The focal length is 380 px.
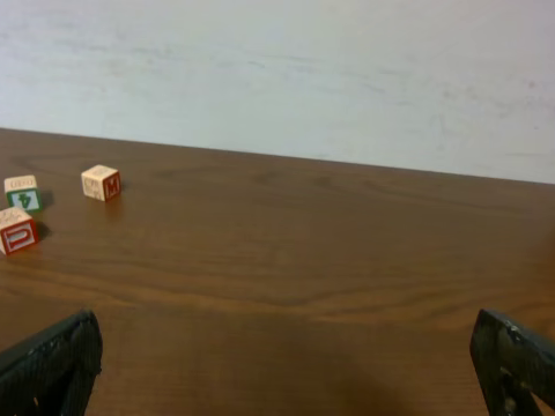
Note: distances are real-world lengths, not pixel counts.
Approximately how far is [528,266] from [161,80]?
1.786 feet

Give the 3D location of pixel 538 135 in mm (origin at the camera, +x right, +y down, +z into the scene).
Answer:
(427, -118, 605)

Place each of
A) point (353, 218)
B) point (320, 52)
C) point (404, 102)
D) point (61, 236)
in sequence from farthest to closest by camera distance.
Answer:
point (404, 102) → point (320, 52) → point (353, 218) → point (61, 236)

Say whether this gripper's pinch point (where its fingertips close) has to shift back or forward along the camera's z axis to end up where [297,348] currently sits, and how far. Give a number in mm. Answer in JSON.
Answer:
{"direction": "forward", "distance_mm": 202}

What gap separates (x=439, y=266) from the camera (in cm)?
41.0

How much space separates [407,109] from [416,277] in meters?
0.304

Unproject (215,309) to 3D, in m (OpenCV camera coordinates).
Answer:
(-0.053, 0.087, 0.322)

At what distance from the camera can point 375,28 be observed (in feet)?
1.719

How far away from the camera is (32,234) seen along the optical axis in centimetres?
36.3

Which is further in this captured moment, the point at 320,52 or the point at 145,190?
the point at 320,52

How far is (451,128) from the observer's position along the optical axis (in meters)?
0.598

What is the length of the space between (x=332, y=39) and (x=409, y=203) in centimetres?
25.7

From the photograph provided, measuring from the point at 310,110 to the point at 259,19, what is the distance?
0.149 meters

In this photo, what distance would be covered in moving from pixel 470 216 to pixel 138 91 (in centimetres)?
51.4

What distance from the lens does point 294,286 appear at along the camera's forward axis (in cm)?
35.7

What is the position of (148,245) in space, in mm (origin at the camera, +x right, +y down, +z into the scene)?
(-132, 38, 385)

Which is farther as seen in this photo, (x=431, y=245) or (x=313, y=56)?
(x=313, y=56)

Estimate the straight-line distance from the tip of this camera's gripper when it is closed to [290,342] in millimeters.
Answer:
219

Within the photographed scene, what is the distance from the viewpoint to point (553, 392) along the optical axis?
2.69 inches

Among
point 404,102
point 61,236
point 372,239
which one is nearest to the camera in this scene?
point 61,236

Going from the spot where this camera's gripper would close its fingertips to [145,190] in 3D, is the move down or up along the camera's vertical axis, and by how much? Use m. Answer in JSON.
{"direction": "up", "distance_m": 0.057}

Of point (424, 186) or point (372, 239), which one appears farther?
point (424, 186)

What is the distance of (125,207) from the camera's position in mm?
440

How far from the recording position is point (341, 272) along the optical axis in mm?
383

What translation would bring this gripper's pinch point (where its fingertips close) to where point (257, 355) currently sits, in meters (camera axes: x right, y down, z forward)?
(-0.016, 0.078, 0.192)

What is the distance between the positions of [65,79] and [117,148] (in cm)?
12.4

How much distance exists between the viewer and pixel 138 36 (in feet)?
1.724
